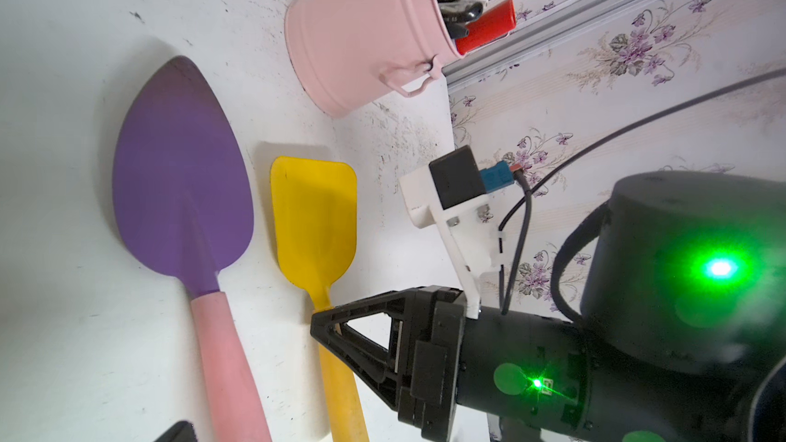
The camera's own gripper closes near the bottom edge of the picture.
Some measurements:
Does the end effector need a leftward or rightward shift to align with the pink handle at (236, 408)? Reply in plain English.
Pretty sure it's left.

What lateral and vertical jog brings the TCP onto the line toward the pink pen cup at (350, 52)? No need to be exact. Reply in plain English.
Adjust 0 centimetres left and 11 centimetres up.

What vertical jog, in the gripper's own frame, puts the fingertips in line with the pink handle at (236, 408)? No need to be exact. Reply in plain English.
Go 4 centimetres down.

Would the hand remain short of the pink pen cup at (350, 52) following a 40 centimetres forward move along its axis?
No

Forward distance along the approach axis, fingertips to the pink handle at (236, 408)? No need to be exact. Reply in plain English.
The pink handle at (236, 408): 4 centimetres.

